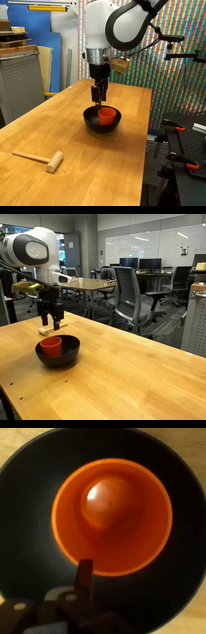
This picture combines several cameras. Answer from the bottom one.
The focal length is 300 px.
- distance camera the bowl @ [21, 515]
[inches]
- ~10.2 in
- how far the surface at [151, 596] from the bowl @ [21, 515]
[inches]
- ~5.1 in
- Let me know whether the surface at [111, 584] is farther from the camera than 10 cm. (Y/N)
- Y
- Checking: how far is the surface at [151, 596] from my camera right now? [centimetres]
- ~26.3 cm
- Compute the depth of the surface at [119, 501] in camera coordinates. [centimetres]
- ~27.0 cm
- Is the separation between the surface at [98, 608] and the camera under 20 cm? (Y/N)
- Y
